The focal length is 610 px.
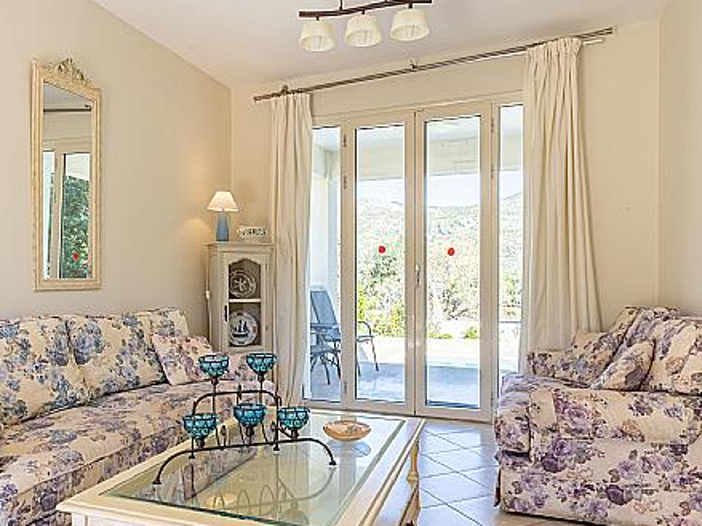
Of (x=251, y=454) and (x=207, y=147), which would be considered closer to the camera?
(x=251, y=454)

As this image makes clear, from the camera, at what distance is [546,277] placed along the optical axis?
4245 mm

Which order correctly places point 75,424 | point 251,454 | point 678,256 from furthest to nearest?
point 678,256 → point 75,424 → point 251,454

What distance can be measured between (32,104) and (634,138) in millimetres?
3734

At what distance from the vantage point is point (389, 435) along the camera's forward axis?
7.61ft

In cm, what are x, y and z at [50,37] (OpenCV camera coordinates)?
(-165, -124, 333)

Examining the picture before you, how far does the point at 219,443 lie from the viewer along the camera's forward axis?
2148 millimetres

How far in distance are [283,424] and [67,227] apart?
2.03m

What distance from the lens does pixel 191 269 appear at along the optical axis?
4640 millimetres

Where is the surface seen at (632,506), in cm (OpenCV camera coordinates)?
(118, 103, 259)

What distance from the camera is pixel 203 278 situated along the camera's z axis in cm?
481

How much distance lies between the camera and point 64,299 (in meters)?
3.41

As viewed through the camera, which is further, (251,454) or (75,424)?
(75,424)

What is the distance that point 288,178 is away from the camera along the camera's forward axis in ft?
16.4

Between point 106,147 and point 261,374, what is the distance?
7.20 ft

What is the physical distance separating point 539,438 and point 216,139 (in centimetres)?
355

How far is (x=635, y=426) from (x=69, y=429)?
231 cm

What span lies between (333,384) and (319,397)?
0.17 meters

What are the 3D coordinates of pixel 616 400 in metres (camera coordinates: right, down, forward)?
(1.11, 0.58, 2.60)

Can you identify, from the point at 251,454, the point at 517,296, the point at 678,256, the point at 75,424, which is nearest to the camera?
the point at 251,454

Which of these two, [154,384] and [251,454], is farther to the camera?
[154,384]

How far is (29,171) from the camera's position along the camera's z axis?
3176 millimetres

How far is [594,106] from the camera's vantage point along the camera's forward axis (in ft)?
14.3
